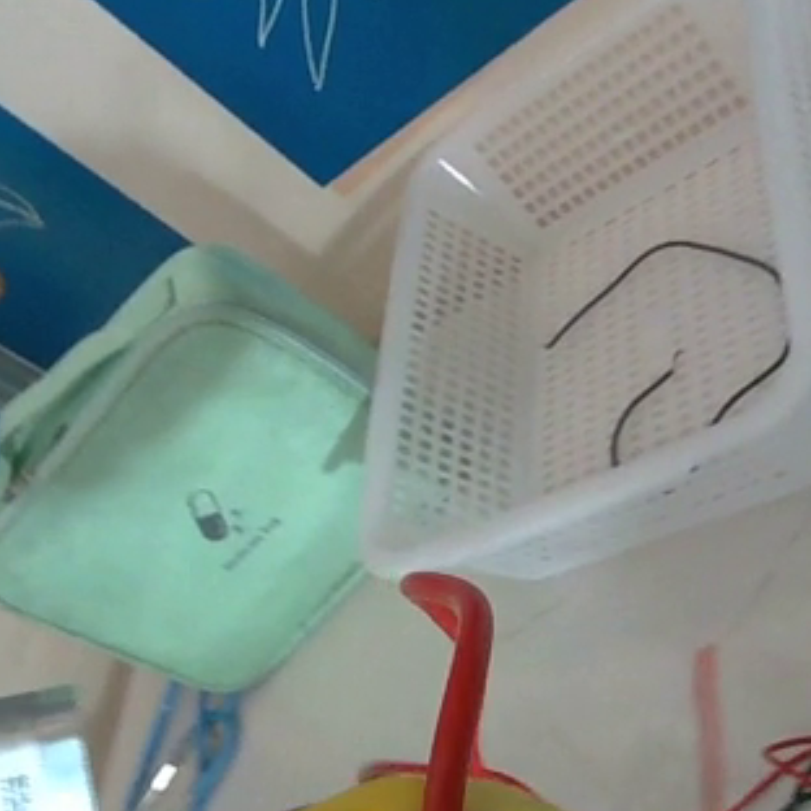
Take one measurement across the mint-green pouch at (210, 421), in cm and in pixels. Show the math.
Physical span ≈ 26.7 cm
Opposite edges: (114, 650), (272, 277)
Span in pixels = √((272 - 114)² + (650 - 277)²) = 405 px
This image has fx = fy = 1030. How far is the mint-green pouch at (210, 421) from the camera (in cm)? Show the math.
Depth = focal length · physical span / span in pixels = 1030 · 26.7 / 405 = 67.9 cm
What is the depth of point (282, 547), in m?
0.67
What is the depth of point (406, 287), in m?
0.65
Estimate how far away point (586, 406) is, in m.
0.62
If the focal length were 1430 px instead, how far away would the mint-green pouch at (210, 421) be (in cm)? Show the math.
Depth = focal length · physical span / span in pixels = 1430 · 26.7 / 405 = 94.3 cm
